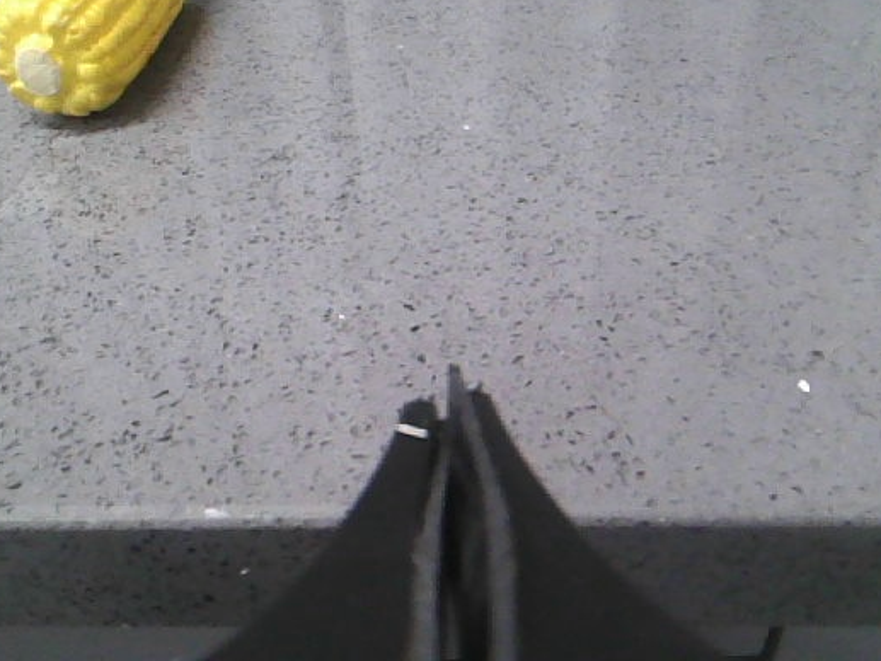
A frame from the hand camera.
- the corn located at (72, 31) left-right relation to gripper: Left
- the corn located at (72, 31) forward offset from the fingertips along the approach axis: 194 mm
- gripper-frame vertical shift to the corn located at (72, 31): Up by 34 mm
